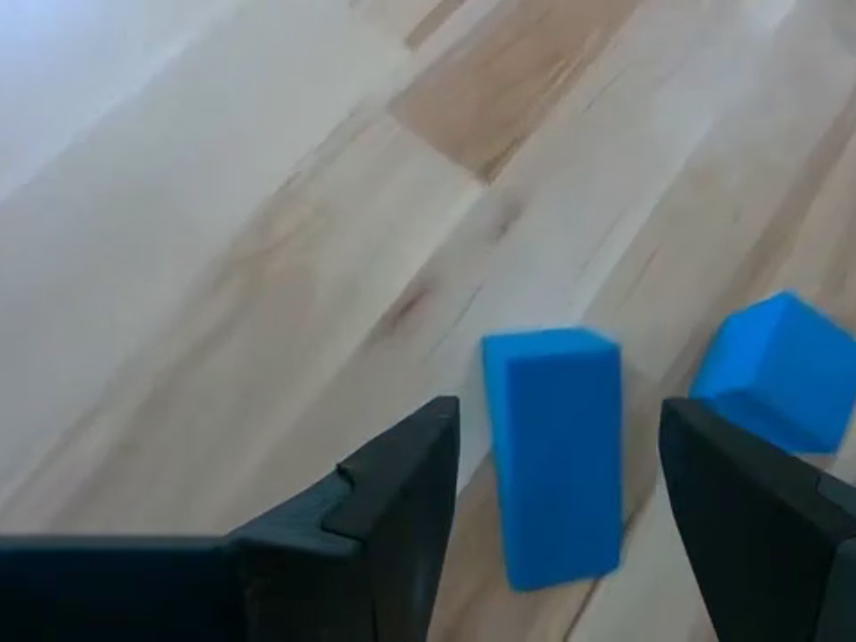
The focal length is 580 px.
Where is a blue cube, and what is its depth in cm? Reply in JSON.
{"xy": [781, 371], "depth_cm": 14.2}
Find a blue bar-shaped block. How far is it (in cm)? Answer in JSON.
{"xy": [551, 453], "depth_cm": 14.0}
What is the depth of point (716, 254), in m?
0.18
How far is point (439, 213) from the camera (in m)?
0.17
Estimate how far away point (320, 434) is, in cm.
14.5
